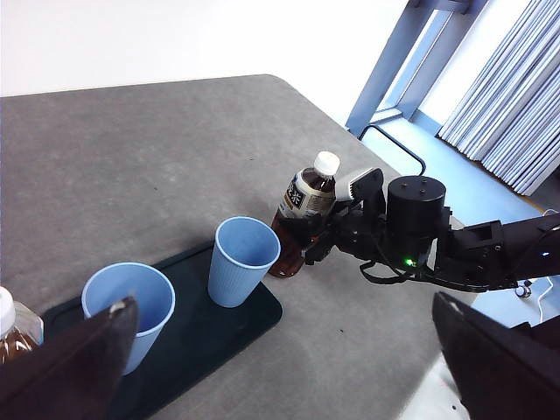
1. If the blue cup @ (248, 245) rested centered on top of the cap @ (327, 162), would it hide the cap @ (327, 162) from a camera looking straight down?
yes
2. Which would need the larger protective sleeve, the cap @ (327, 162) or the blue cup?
the blue cup
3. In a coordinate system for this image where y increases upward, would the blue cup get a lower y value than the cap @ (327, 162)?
yes
